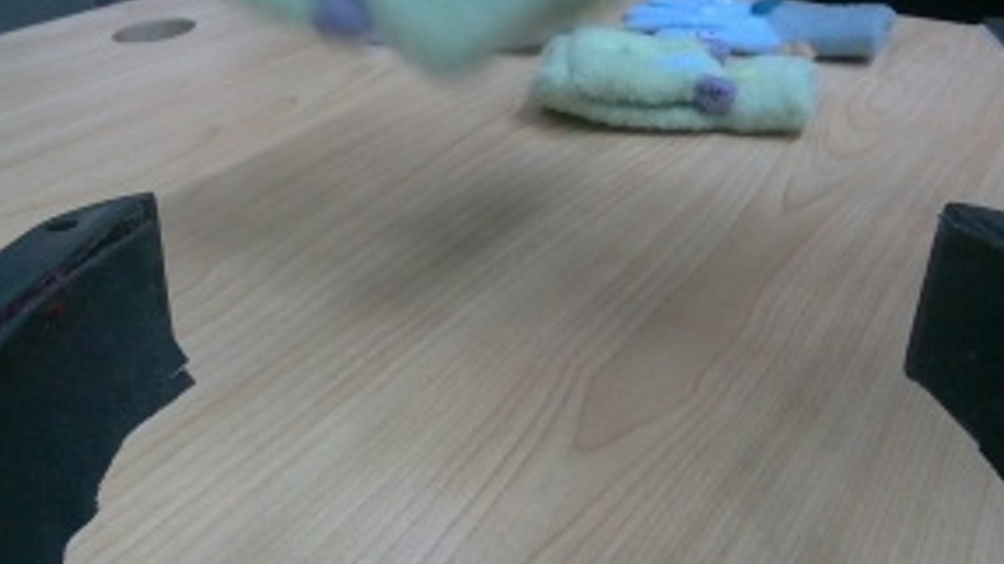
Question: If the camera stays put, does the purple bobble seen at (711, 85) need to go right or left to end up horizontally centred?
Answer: left

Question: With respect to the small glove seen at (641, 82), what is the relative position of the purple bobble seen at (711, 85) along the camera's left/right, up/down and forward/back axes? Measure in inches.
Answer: right: 1.1 inches; down: 0.1 inches; back: 0.1 inches

